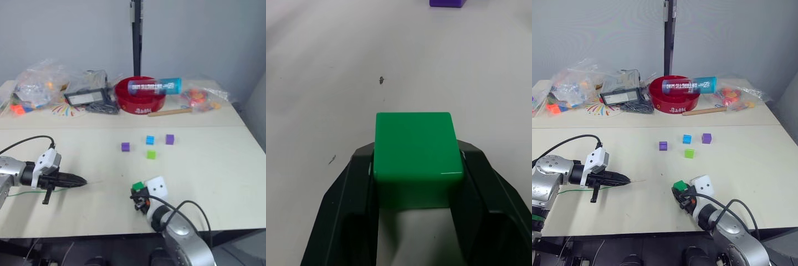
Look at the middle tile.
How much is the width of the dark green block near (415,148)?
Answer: That'd be about 0.029 metres.
